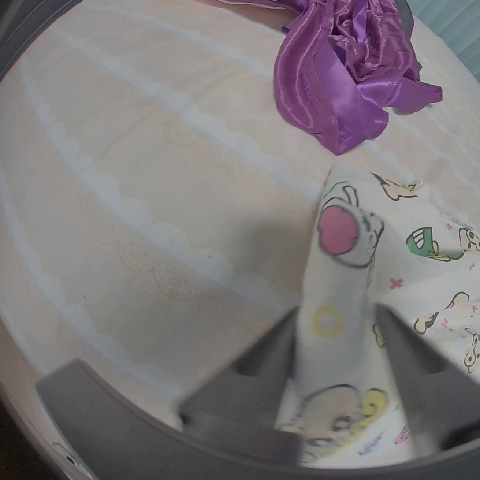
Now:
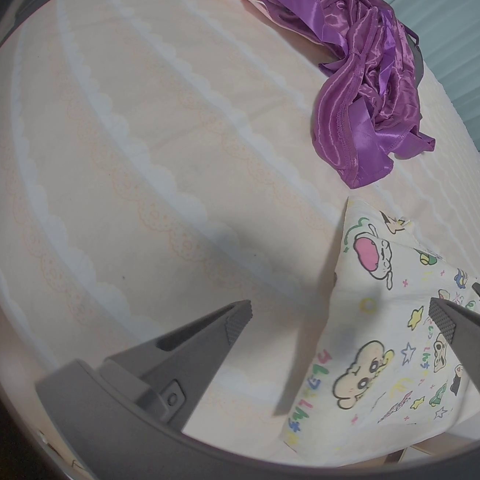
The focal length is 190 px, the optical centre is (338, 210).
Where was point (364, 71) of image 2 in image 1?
[335, 22]
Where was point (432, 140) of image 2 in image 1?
[438, 89]
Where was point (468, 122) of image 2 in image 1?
[478, 76]
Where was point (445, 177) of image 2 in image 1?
[462, 131]
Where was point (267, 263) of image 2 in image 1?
[226, 265]
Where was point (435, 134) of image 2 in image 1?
[443, 86]
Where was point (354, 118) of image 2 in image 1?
[323, 69]
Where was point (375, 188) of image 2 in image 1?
[370, 150]
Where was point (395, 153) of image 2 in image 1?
[393, 108]
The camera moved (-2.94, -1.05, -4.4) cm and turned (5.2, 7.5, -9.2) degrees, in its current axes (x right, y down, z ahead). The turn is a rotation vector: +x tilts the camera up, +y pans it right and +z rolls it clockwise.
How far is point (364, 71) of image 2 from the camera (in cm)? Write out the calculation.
In image 1: (335, 22)
Lens distortion: too large to triangulate
Depth by eye: about 22.7 cm
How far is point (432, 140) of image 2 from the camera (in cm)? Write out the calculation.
In image 1: (438, 89)
Lens distortion: too large to triangulate
Depth by eye: about 33.6 cm
